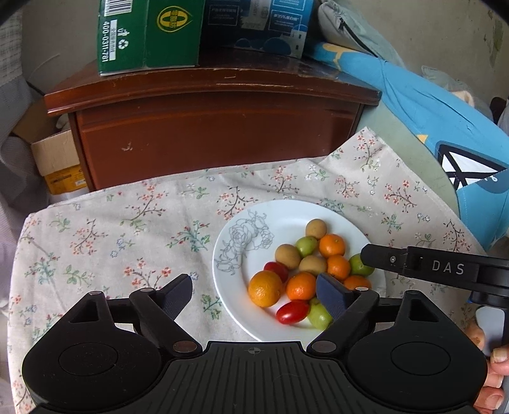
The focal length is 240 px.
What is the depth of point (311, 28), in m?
0.44
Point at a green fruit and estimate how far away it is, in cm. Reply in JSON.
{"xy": [354, 260], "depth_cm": 25.6}
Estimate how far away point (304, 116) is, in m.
0.34
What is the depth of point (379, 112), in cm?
35.1
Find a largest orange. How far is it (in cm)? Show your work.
Pixel: (266, 285)
Endpoints: (250, 281), (280, 296)
Size in the image = √((280 - 250)² + (296 - 281)²) = 34 px
Real size ≈ 3.2 cm
Distance = focal length · real size / size in the image = 240 · 3.2 / 34 = 22.6 cm
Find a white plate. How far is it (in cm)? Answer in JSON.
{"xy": [246, 243], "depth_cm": 27.3}
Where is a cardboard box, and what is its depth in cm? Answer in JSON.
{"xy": [140, 35], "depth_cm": 16.7}
